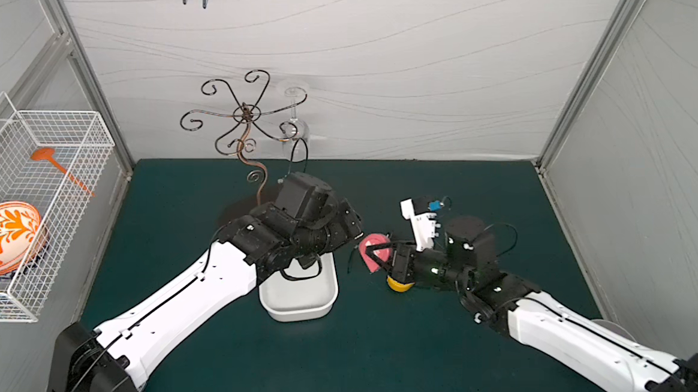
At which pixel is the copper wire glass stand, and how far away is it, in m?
(249, 116), 0.882 m
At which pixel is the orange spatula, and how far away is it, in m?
(45, 153), 0.794 m
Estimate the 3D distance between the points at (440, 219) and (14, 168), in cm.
73.8
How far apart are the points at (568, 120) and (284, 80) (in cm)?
75.2
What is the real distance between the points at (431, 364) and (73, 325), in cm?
67.2
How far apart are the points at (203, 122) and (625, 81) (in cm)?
90.3
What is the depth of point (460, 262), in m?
0.652
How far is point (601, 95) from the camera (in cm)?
104.0
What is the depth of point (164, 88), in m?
1.057
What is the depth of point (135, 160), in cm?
124.0
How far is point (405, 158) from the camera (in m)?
1.266
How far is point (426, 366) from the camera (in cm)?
88.9
